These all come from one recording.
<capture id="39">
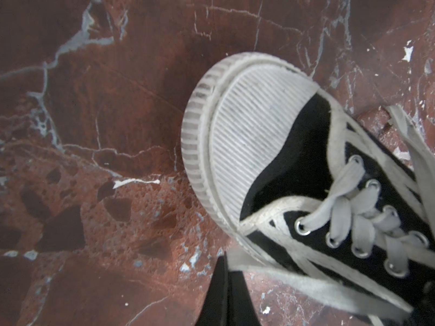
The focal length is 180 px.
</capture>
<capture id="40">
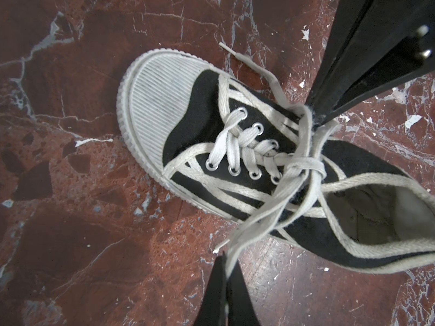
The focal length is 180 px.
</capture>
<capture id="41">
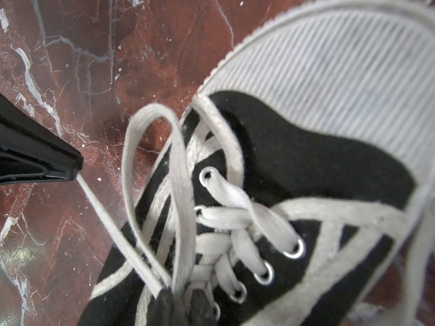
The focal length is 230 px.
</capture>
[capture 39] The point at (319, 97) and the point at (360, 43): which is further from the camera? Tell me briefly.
My answer is the point at (360, 43).
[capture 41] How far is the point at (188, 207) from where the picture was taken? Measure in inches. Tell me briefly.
Looks like 3.8 inches.
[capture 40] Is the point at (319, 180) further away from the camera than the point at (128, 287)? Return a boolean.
False
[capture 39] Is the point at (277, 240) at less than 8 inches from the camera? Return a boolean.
True
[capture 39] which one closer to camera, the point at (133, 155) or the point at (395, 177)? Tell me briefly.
Going with the point at (395, 177).
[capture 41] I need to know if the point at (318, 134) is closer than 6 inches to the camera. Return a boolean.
True
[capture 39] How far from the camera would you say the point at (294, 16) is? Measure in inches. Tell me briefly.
Roughly 4.7 inches.
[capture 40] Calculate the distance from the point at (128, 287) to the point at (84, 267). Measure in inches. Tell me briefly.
roughly 1.5 inches
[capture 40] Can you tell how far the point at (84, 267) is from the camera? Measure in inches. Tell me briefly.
Depth: 5.8 inches.
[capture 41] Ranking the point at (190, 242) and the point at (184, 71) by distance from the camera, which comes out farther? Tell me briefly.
The point at (184, 71).
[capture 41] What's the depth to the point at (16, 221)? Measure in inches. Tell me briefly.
7.5 inches, roughly.
